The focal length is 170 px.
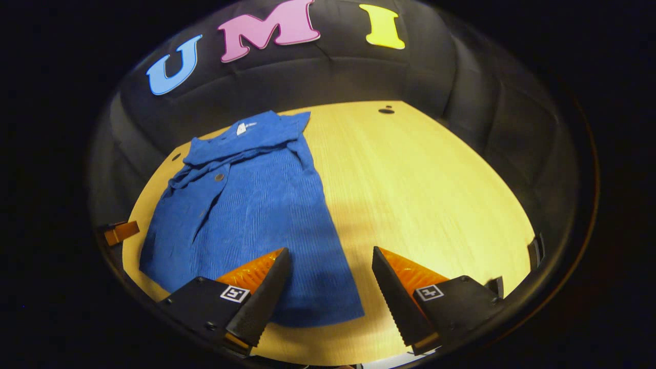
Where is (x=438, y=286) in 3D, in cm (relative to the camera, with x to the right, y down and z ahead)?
(6.4, 6.5, 6.3)

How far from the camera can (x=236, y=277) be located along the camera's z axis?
3.42 inches

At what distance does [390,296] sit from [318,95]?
663 mm

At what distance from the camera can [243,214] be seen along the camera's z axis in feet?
0.726

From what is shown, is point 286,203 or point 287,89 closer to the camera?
point 286,203

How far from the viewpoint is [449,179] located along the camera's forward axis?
9.33 inches

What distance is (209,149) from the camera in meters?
0.342

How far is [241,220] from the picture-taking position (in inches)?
8.42

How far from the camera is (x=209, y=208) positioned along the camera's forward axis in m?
0.225

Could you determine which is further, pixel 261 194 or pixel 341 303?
pixel 261 194

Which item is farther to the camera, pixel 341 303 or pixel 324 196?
pixel 324 196

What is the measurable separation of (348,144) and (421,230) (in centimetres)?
24.2

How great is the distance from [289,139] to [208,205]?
22.3 centimetres

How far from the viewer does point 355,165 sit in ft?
0.935

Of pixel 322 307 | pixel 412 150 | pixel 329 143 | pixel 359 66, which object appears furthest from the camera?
pixel 359 66

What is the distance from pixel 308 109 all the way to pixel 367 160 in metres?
0.405

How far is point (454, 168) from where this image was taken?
25.3cm

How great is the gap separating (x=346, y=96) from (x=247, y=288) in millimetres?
680

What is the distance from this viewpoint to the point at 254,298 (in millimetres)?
65

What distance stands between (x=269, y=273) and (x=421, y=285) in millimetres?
105

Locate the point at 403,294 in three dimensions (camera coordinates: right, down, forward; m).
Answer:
(0.044, 0.070, 0.070)

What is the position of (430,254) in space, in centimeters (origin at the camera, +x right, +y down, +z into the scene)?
(12.4, 9.1, 15.7)

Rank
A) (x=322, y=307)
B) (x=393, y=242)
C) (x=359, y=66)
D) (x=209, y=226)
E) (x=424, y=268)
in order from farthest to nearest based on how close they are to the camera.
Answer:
(x=359, y=66) > (x=209, y=226) > (x=393, y=242) > (x=322, y=307) > (x=424, y=268)
